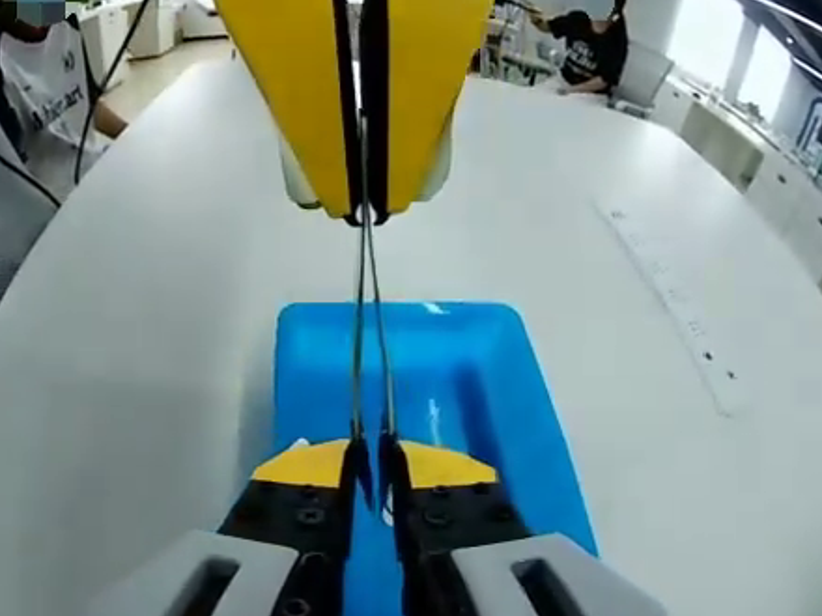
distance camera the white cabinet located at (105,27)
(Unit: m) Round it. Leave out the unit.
2.24
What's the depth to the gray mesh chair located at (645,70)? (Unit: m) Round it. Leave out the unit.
1.66
